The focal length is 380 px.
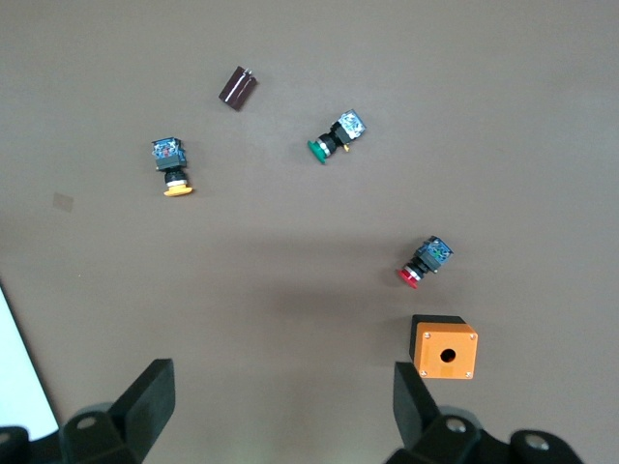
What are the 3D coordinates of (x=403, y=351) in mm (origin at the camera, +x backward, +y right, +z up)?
(-593, 146, -187)

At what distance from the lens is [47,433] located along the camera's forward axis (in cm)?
62.8

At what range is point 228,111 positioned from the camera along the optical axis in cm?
53.5

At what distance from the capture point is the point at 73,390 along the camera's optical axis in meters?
0.62

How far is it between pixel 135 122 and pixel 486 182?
517 millimetres

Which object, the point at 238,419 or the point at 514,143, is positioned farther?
the point at 238,419

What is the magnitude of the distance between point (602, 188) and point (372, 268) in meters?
0.35

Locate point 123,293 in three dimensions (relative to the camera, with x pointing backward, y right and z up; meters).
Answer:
(-0.589, -0.298, -0.095)

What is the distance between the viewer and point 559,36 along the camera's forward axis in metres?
0.51

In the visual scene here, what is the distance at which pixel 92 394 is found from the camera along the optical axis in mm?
622

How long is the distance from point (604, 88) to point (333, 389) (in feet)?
1.95

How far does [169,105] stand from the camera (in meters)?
0.54

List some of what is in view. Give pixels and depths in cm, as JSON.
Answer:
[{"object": "button", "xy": [172, 165], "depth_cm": 52.2}, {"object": "orange box", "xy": [446, 350], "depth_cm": 53.6}]

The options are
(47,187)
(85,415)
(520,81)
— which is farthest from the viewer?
(47,187)

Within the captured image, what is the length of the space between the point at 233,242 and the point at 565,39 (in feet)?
1.79

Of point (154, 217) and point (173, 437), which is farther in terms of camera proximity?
point (173, 437)

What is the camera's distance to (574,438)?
0.61 metres

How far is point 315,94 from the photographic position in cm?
52.7
